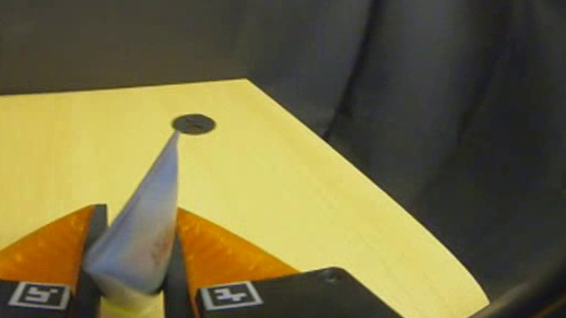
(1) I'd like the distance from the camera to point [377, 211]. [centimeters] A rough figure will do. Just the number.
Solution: 36
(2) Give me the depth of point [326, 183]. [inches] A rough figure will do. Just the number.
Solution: 15
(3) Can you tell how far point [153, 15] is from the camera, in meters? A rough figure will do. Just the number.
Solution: 0.42
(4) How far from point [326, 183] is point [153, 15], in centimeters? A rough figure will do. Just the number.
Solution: 34
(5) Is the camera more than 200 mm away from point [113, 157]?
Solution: yes
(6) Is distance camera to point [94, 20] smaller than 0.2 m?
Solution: no
